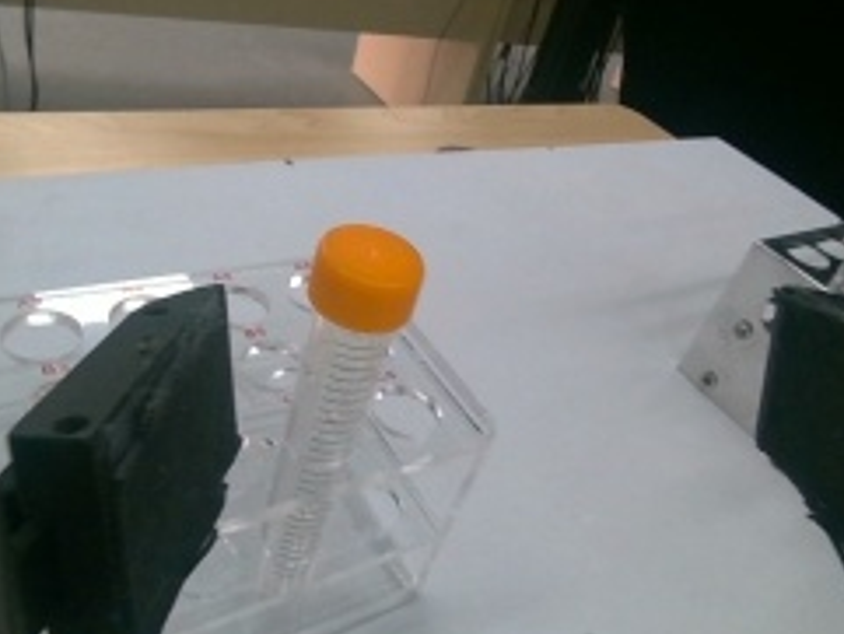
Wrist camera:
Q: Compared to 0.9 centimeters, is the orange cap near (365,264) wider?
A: Yes.
